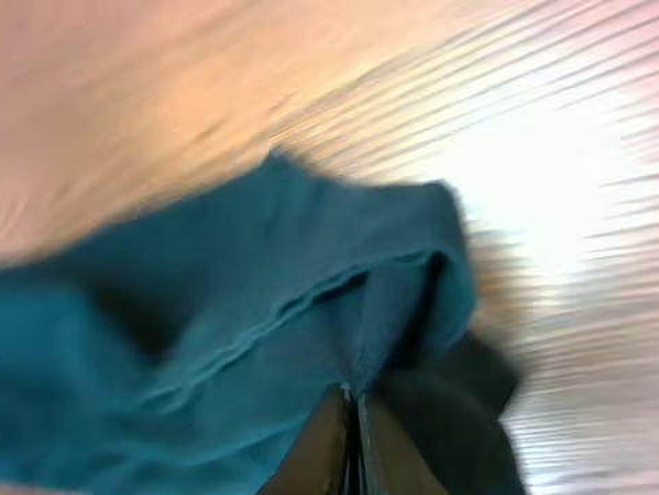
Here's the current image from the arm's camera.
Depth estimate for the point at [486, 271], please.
Close to 28.1 cm.

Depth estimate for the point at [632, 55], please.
Close to 25.0 cm.

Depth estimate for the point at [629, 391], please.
Close to 24.5 cm.

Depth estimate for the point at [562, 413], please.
Close to 25.9 cm.

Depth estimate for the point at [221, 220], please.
Close to 37.0 cm.

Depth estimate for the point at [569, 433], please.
Close to 25.7 cm.

